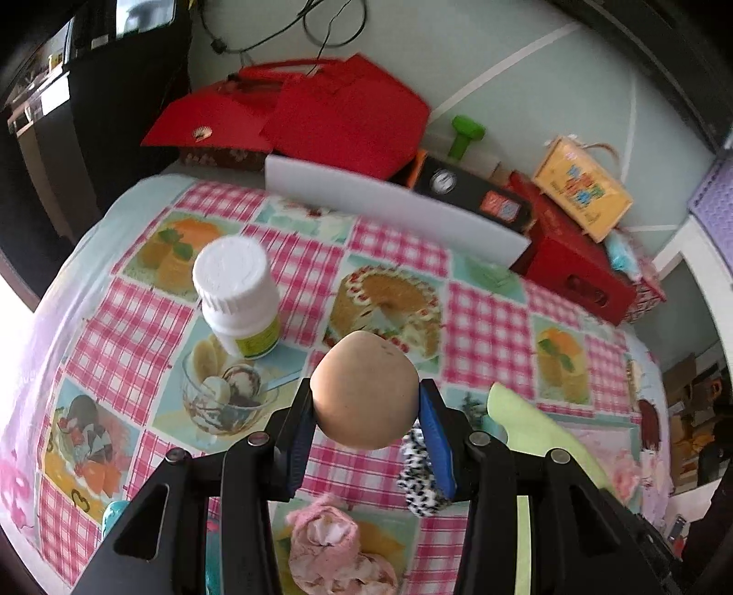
(1) Could you tell me the width of the round beige puff @ 365,383 in centimetres? Digits only.
Solution: 4.5
(2) Tell me the distance between the pink cloth @ 332,532 and the white pill bottle @ 235,286. Answer in centimetres. Digits only.
Solution: 17.7
